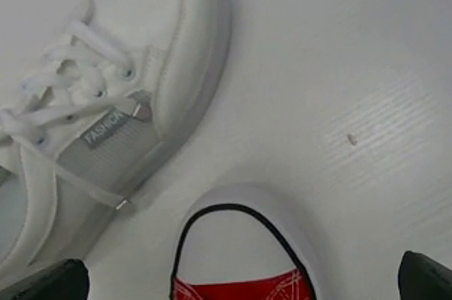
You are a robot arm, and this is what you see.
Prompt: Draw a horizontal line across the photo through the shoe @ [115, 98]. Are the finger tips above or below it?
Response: below

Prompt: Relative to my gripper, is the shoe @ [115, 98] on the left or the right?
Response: left

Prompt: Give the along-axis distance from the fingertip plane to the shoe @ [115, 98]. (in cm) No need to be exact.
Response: 15 cm

